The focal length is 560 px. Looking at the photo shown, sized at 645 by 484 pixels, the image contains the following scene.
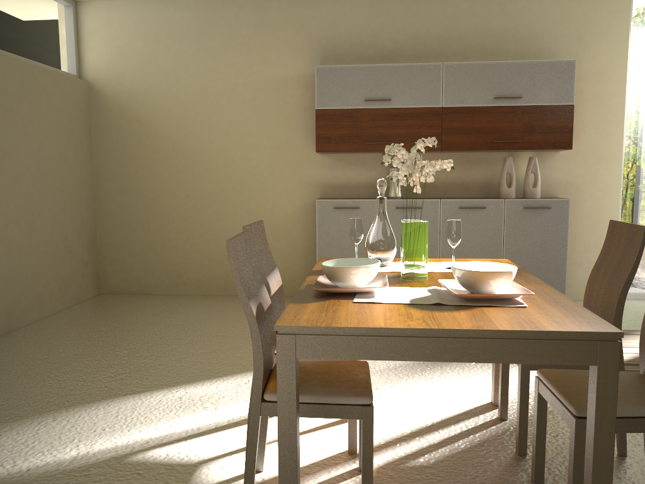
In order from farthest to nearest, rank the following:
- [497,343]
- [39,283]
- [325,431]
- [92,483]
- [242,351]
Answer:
[39,283]
[242,351]
[325,431]
[92,483]
[497,343]

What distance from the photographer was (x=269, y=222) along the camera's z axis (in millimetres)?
5694

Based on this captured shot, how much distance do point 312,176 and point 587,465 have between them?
13.9 feet

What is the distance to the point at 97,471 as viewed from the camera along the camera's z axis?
2.36 meters

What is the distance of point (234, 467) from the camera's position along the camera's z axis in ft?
7.81

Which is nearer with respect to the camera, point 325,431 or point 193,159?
point 325,431

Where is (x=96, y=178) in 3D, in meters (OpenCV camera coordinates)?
(-2.36, -0.67, 5.81)

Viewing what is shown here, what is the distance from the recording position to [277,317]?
2.64 meters

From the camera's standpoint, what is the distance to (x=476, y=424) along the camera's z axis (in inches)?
110

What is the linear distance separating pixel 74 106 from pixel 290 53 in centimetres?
216

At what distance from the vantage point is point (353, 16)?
538 cm

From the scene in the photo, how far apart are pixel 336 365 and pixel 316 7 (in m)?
4.21

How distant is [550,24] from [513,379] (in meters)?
3.53

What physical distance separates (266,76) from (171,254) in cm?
207

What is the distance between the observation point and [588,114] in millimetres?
5281

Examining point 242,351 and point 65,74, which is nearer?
point 242,351

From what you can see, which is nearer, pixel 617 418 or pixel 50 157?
pixel 617 418

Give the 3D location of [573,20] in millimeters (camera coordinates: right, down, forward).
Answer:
(2336, -2060, 5197)

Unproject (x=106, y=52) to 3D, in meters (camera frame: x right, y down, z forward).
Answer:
(-2.18, -1.91, 5.65)

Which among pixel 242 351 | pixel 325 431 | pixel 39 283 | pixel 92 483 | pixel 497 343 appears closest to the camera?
pixel 497 343

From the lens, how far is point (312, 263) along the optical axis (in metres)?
5.70

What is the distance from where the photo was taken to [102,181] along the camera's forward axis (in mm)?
5809

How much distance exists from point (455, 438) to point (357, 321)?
1261 millimetres
